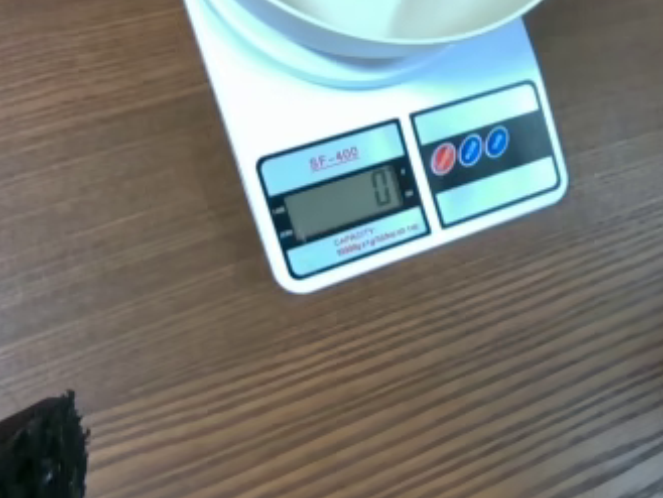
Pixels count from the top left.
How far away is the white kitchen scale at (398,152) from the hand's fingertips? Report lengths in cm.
21
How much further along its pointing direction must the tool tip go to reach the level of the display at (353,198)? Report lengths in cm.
19
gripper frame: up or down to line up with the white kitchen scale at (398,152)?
down
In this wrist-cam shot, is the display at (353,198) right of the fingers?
No
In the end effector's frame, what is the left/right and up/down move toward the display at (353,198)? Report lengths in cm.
2 to the left / 5 down
